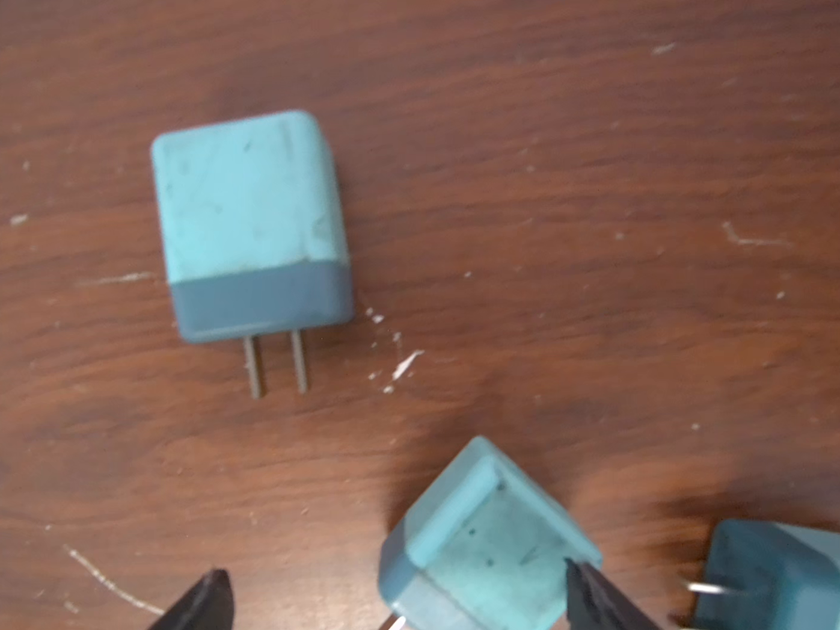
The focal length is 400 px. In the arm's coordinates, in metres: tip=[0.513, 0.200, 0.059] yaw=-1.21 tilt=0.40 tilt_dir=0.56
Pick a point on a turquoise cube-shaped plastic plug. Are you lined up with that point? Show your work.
Turquoise cube-shaped plastic plug: pixel (483, 562)
Spot straight below the gripper: (399, 577)
Offset right in the image ≈ 0.021 m
Offset up in the image ≈ 0.005 m
Image right, in the arm's axes = (cos(yaw), sin(yaw)) = (cos(-1.21), sin(-1.21)) = (0.353, -0.936)
Image up, in the arm's axes = (-sin(yaw), cos(yaw)) = (0.936, 0.353)
Move = offset right · image right + offset up · image up = 0.021 · (0.353, -0.936) + 0.005 · (0.936, 0.353) = (0.012, -0.018) m
Target = tip + move = (0.513, 0.200) + (0.012, -0.018) = (0.525, 0.182) m
Length of the move = √(0.012² + (-0.018)²) = 0.022 m
Lined up (within 0.02 m)? 0.022 ≥ 0.02, so no
